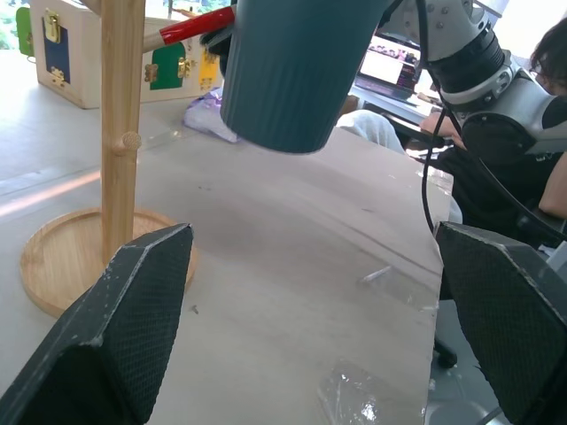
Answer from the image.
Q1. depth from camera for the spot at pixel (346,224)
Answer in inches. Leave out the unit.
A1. 17.0

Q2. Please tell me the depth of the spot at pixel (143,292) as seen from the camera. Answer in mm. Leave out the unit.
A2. 68

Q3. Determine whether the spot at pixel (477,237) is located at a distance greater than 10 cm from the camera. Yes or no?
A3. no

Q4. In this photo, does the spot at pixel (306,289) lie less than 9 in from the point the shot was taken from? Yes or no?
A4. no

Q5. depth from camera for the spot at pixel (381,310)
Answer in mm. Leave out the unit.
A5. 320

